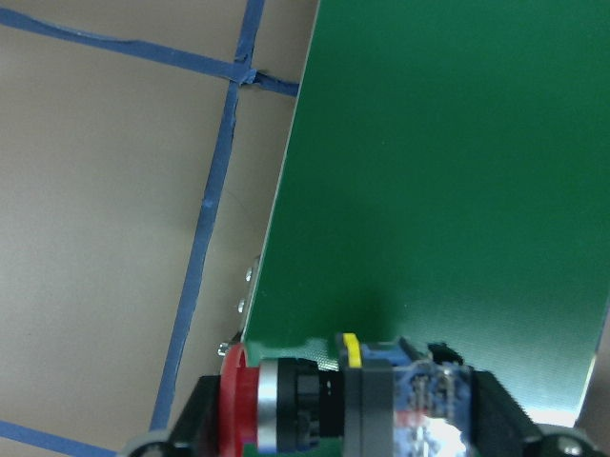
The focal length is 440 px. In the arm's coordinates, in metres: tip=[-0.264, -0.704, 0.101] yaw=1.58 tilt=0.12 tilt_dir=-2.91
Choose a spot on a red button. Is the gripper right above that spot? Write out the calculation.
Red button: pixel (315, 394)
Where the gripper would land: (341, 388)
Offset right in the picture ~ -0.009 m
Offset up in the picture ~ 0.007 m
Picture right, in the arm's axes = (cos(yaw), sin(yaw)) = (cos(1.58), sin(1.58)) = (-0.009, 1.000)
Picture up, in the arm's axes = (-sin(yaw), cos(yaw)) = (-1.000, -0.009)
Move = offset right * picture right + offset up * picture up = -0.009 * (-0.009, 1.000) + 0.007 * (-1.000, -0.009) = (-0.007, -0.009) m
Target = tip + move = (-0.264, -0.704) + (-0.007, -0.009) = (-0.271, -0.713) m
Length of the move = sqrt((-0.007)**2 + (-0.009)**2) = 0.011 m
Lined up (within 0.02 m)? 0.011 < 0.02, so yes
